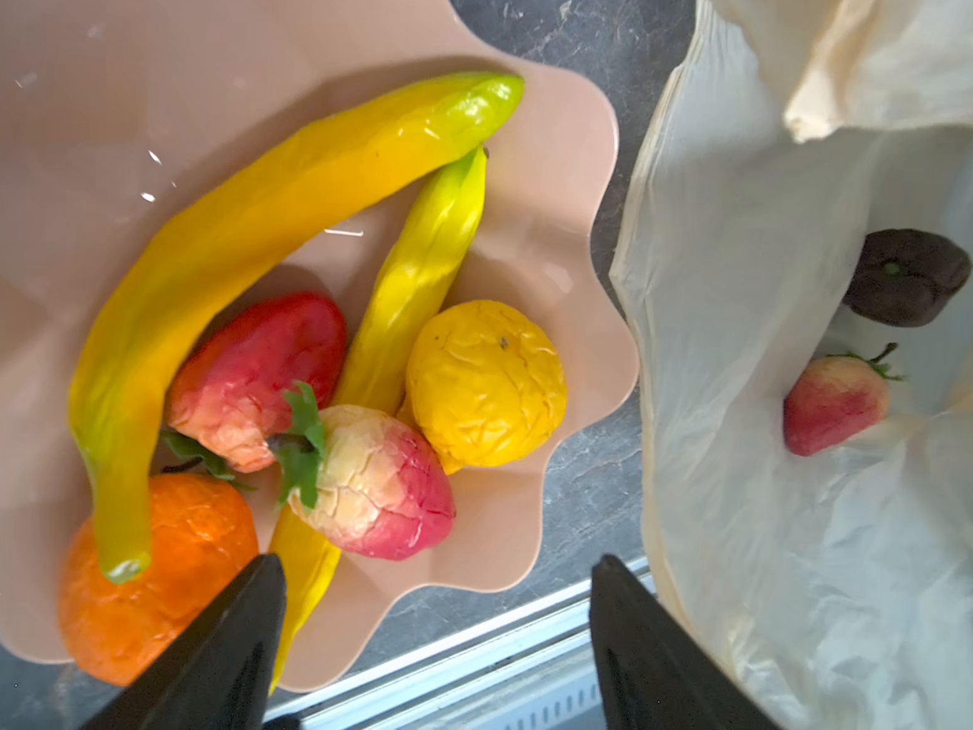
In the OpenGL convention, where the camera looks down the negative z axis, which object has the more negative z value, the yellow-orange fruit seen at (485, 379) or the strawberry seen at (834, 406)?
Answer: the strawberry
Would 'it's to the left of the dark brown fruit seen at (905, 277)' be a correct hint for locating the yellow-orange fruit seen at (485, 379) in this photo?
Answer: yes
If someone said the yellow-orange fruit seen at (485, 379) is nearer the camera than the dark brown fruit seen at (905, 277), would they be right or wrong?
Answer: right
If I'm facing the camera, should I look to my left or right of the yellow-orange fruit seen at (485, 379) to find the strawberry seen at (834, 406)?
Answer: left
